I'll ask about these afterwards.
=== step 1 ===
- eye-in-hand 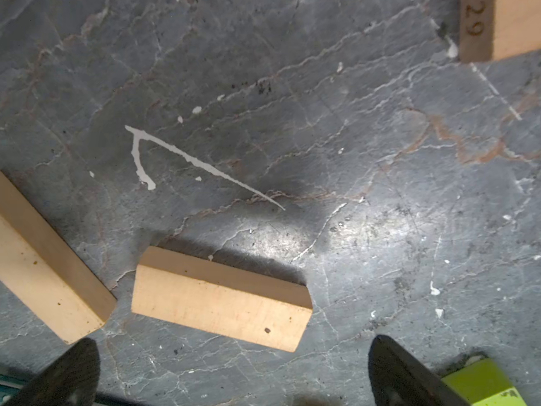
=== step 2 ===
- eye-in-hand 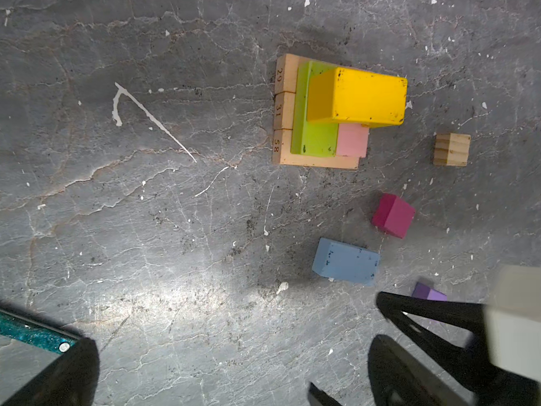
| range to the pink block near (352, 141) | 8.3 in |
